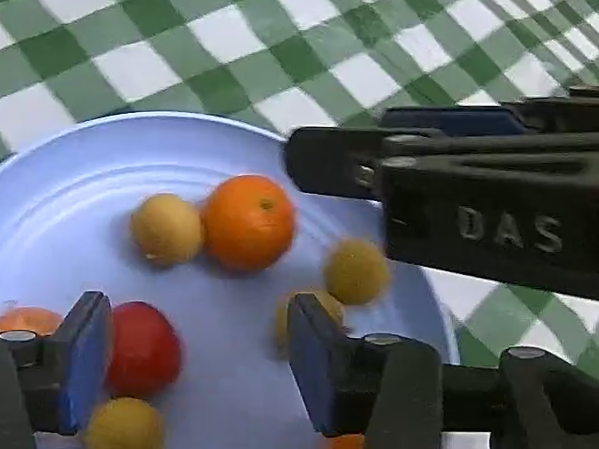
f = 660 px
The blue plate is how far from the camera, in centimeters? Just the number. 24.4
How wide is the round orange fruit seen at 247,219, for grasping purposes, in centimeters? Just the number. 3.5
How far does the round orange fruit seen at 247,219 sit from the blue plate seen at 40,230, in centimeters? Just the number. 7.8
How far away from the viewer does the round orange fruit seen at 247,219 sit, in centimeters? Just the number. 24.4
